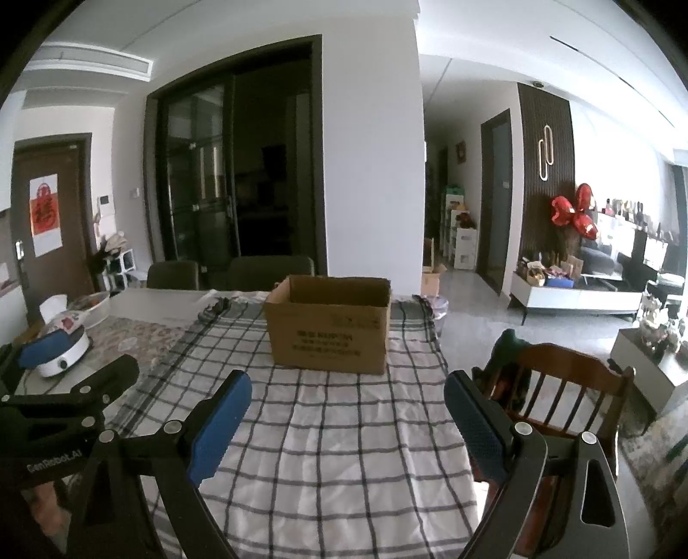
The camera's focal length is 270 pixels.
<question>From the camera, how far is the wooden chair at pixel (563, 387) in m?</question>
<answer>about 0.40 m</answer>
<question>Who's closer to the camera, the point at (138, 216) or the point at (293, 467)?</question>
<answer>the point at (293, 467)</answer>
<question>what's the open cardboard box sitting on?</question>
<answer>The table with the cloth on it</answer>
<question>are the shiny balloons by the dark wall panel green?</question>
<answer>No, they're red</answer>
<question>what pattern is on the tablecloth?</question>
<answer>Dark plaid lines on white</answer>
